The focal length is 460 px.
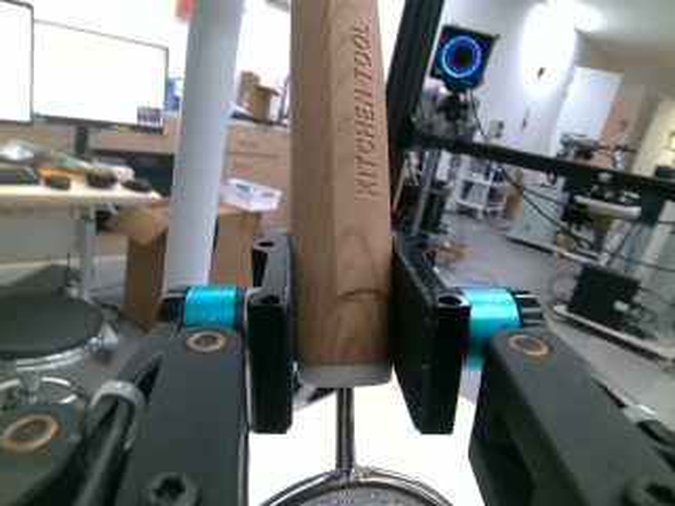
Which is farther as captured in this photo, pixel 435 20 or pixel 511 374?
pixel 435 20

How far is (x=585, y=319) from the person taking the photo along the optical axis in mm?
3048

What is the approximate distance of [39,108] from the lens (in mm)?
1472

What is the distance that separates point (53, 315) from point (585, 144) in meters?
5.222

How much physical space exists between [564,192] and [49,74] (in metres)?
5.012

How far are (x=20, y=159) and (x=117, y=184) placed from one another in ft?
1.113

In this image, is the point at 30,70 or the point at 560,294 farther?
the point at 560,294

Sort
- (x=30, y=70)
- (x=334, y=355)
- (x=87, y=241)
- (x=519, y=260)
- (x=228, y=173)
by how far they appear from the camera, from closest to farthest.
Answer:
1. (x=334, y=355)
2. (x=30, y=70)
3. (x=87, y=241)
4. (x=228, y=173)
5. (x=519, y=260)

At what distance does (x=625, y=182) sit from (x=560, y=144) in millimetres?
4687

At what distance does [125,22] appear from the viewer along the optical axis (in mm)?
2435

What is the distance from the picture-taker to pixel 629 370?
2.634 m

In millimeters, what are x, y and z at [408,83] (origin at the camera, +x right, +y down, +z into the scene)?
(194, -474, 1296)

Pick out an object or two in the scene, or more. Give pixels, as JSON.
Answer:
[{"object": "wooden handle", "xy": [338, 211]}]

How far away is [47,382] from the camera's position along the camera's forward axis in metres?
1.259

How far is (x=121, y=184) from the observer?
150.3 cm

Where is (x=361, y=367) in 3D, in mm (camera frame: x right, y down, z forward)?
(4, 22, 88)

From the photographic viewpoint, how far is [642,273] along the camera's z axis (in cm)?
313.8

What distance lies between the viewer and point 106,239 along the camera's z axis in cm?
248.8
